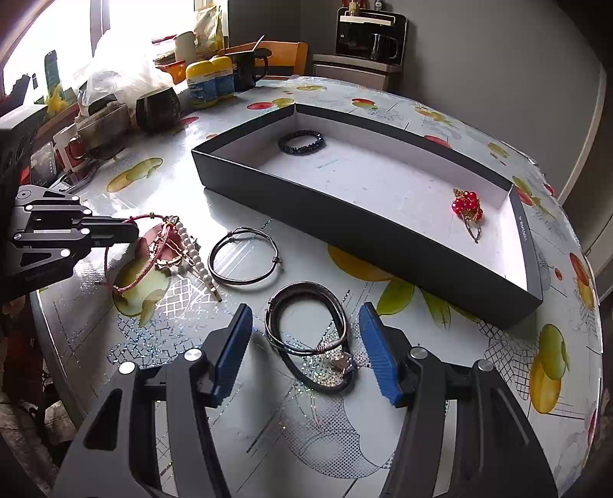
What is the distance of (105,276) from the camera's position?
0.137m

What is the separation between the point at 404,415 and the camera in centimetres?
9.2

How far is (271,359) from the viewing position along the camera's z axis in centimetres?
11.3

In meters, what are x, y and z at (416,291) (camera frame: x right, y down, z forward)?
(0.074, 0.026, 0.141)

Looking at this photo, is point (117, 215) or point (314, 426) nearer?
point (314, 426)

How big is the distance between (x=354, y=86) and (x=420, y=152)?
0.462 m

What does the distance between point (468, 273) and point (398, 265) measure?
46 mm

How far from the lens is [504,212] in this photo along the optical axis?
18.7cm

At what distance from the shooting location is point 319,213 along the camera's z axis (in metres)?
0.148

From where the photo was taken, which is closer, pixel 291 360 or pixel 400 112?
pixel 291 360

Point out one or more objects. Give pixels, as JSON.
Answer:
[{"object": "dark leather cord bracelet", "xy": [307, 337]}]

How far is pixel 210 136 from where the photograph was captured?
294mm

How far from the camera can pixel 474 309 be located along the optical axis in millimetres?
123

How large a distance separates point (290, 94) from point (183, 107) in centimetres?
24.3

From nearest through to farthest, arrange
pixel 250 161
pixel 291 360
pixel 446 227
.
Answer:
pixel 291 360 → pixel 446 227 → pixel 250 161

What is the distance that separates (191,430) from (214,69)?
0.562m

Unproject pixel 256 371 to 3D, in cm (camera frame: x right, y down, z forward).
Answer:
(-2.4, 6.2, 10.9)

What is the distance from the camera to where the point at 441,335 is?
0.396 feet
